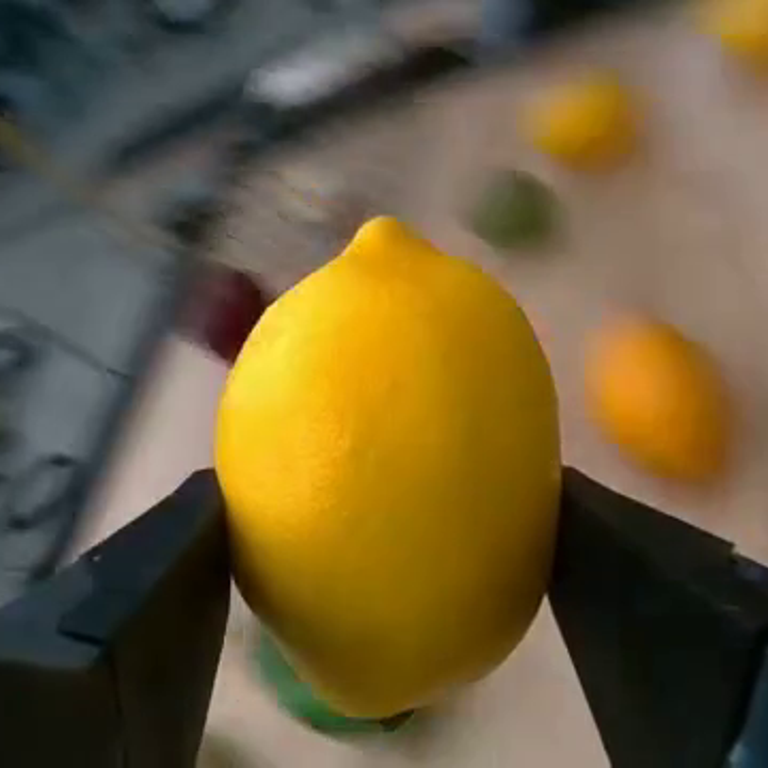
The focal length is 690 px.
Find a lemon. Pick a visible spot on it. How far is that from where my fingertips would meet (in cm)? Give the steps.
Where the fingertips would meet: at (381, 512), depth ≈ 11.0 cm
Lemon: at (389, 406), depth ≈ 8.1 cm
Ahead = object depth − fingertip depth = 8.1 − 11.0 = -2.9 cm
Right of the fingertips ≈ -0.2 cm
Down from the fingertips ≈ -1.7 cm
Distance = √(ahead² + right² + down²) = √((-2.9)² + (-0.2)² + (-1.7)²) = 3.4 cm
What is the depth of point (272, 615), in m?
0.091
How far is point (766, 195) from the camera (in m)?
0.383
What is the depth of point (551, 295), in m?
0.433
